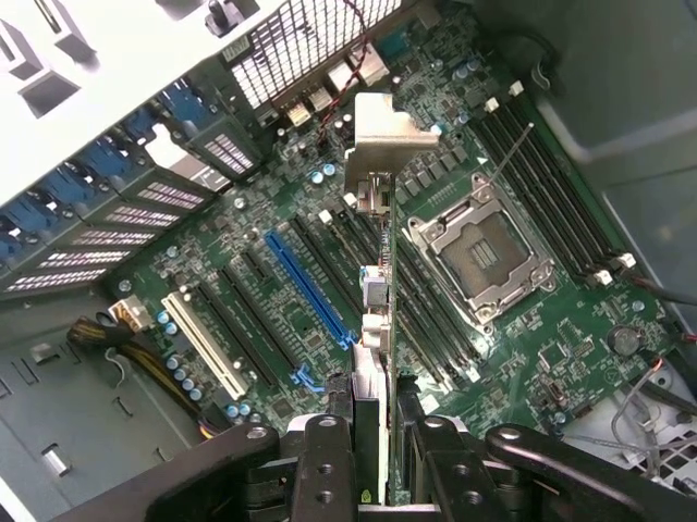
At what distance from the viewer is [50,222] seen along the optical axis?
0.19m

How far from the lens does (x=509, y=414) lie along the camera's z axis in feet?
1.03

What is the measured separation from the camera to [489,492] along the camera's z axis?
80 millimetres

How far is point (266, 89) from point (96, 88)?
11.3 centimetres

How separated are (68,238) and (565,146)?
31.6cm

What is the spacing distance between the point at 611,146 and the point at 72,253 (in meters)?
0.32

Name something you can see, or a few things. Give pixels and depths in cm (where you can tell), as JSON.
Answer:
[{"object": "green motherboard", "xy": [566, 337], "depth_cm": 31.3}, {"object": "gpu", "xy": [376, 303]}]

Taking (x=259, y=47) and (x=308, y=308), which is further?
(x=308, y=308)

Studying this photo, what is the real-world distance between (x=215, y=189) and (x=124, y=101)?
0.440 feet

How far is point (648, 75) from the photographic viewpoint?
0.704 feet

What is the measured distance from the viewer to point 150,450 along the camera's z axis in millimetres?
247

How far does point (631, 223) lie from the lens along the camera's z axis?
29.4 cm

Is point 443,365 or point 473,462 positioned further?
point 443,365

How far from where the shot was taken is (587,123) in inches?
10.85

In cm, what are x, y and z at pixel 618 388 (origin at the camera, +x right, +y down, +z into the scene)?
(20.2, 9.1, 31.6)

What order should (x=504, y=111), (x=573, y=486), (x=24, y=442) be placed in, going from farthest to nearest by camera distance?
(x=504, y=111) → (x=24, y=442) → (x=573, y=486)

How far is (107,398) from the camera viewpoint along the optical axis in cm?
24.3

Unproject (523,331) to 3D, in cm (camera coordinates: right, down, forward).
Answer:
(12.8, 4.7, 31.1)
